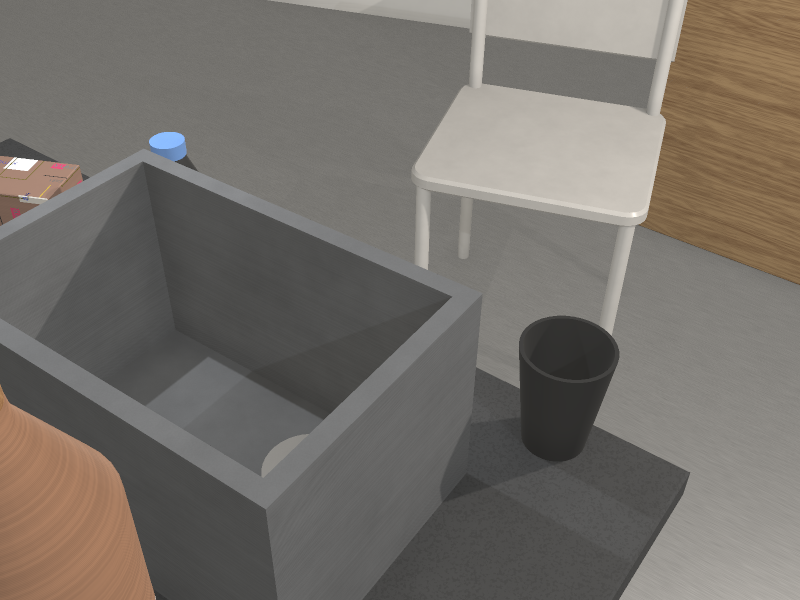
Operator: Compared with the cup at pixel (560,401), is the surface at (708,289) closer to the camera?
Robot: nope
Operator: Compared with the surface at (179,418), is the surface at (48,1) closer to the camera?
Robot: nope
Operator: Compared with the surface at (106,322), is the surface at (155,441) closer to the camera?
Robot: yep
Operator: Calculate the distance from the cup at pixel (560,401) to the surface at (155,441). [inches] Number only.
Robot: 11.2
